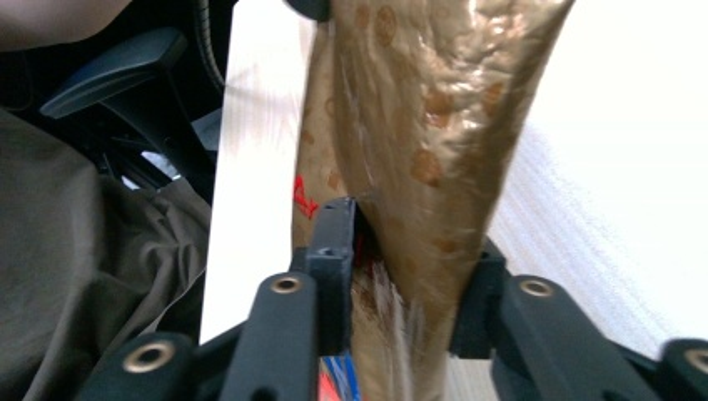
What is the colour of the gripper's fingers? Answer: Black
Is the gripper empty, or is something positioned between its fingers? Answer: A shiny package is positioned between the gripper's fingers.
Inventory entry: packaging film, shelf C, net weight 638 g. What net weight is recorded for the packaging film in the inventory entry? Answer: The recorded net weight is 638 g.
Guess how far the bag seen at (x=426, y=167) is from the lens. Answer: 0.064 m
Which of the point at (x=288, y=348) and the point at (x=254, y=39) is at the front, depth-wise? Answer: the point at (x=288, y=348)
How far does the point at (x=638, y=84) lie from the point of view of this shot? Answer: 0.195 m
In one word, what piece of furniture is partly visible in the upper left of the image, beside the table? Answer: Chair
